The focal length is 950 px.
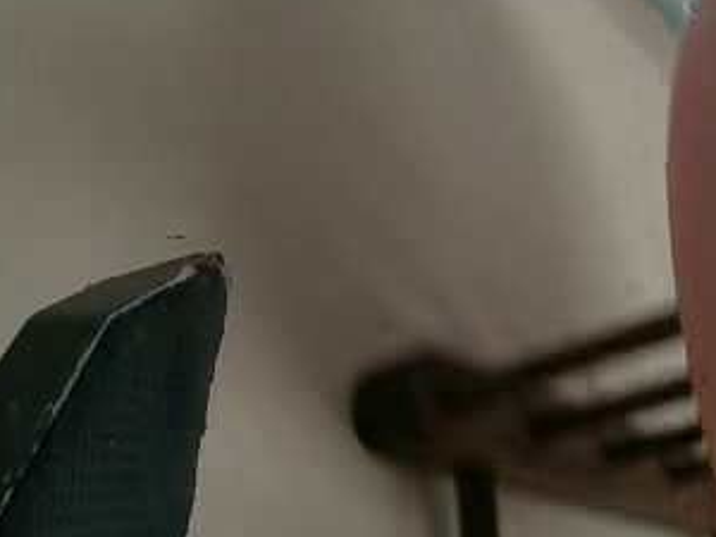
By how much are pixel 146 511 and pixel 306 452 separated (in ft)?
0.424

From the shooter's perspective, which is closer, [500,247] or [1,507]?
[1,507]

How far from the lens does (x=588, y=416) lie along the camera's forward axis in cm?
24.9

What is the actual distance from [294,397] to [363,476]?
2.6cm

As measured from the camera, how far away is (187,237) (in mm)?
205

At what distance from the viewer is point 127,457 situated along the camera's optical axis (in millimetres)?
78

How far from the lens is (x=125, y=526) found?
0.255 feet

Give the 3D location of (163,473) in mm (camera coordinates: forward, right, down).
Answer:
(86, -17, 18)

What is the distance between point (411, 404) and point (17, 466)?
0.160 meters

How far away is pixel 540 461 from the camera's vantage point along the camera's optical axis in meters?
0.244

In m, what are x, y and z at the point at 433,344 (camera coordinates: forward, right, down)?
(0.255, 0.021, 0.021)

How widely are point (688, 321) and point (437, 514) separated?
0.114m

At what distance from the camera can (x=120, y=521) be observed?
7.7cm

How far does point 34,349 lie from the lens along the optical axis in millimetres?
74

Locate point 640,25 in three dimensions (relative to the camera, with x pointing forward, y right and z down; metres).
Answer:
(0.502, 0.157, -0.136)

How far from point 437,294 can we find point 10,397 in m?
0.200

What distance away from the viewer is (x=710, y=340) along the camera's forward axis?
0.133m

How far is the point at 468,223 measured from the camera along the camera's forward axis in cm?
29.0

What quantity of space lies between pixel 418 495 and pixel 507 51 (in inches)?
7.40
